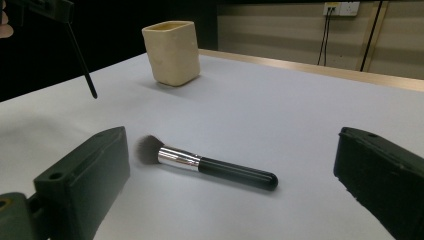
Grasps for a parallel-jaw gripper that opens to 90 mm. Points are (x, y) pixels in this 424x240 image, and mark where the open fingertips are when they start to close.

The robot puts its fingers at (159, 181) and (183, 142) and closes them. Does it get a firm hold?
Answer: Yes

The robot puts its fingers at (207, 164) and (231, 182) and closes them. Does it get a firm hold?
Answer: No

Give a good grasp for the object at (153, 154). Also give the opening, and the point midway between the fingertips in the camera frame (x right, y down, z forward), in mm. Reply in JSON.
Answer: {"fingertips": [[194, 181], [207, 156]], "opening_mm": 37, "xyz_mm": [-11, 53, 237]}

